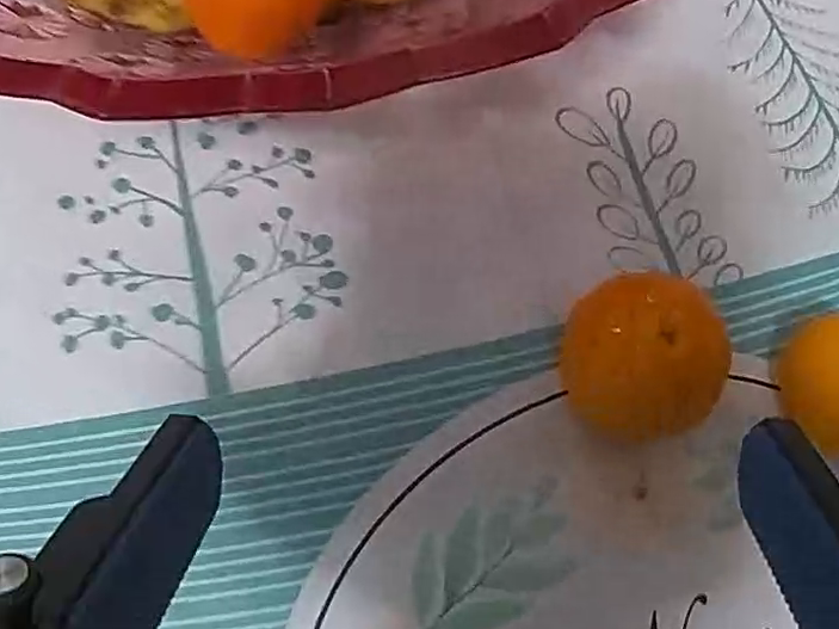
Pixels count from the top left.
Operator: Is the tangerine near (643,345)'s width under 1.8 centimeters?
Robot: no
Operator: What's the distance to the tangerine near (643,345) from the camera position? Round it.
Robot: ~16 centimeters
